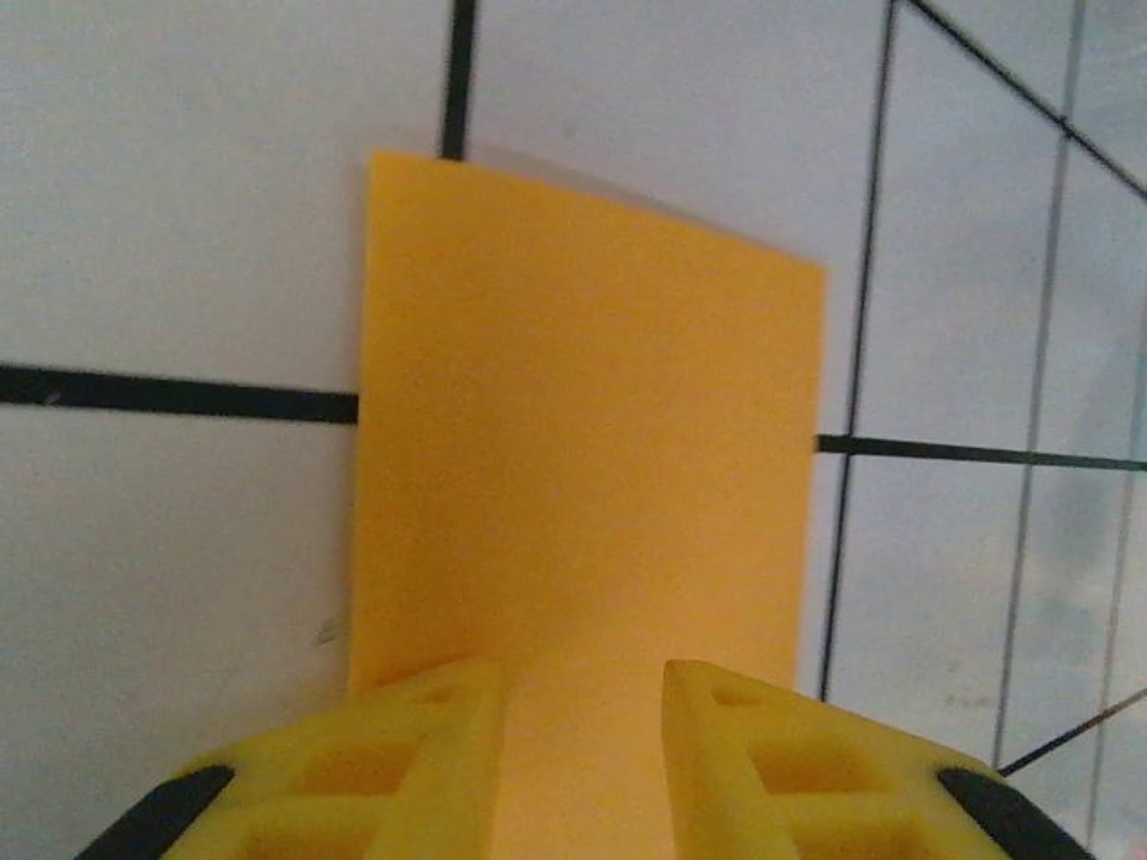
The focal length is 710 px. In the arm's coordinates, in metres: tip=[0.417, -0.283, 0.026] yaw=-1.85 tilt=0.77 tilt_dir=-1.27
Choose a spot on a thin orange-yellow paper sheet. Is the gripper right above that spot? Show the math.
Thin orange-yellow paper sheet: at (586, 402)
Where the gripper would land: (522, 661)
Gap right in the picture ≈ 0.012 m
Gap up in the picture ≈ 0.038 m
Picture right, in the arm's axes = (cos(yaw), sin(yaw)) = (cos(-1.85), sin(-1.85)) = (-0.276, -0.961)
Picture up, in the arm's axes = (-sin(yaw), cos(yaw)) = (0.961, -0.276)
Move = gap right * picture right + gap up * picture up = 0.012 * (-0.276, -0.961) + 0.038 * (0.961, -0.276) = (0.033, -0.022) m
Goal = tip + move = (0.417, -0.283) + (0.033, -0.022) = (0.450, -0.305) m
Length of the move = sqrt(0.033^2 + (-0.022)^2) = 0.040 m
Lined up (within 0.02 m)? 0.040 >= 0.02, so no
